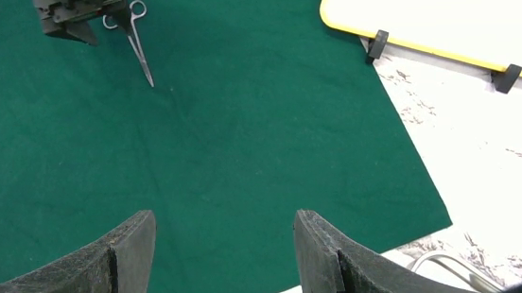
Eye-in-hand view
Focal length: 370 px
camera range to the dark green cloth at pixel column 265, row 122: 444 millimeters
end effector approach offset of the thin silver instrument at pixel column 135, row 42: 356 millimeters
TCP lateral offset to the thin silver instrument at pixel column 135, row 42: Left: 124 millimeters
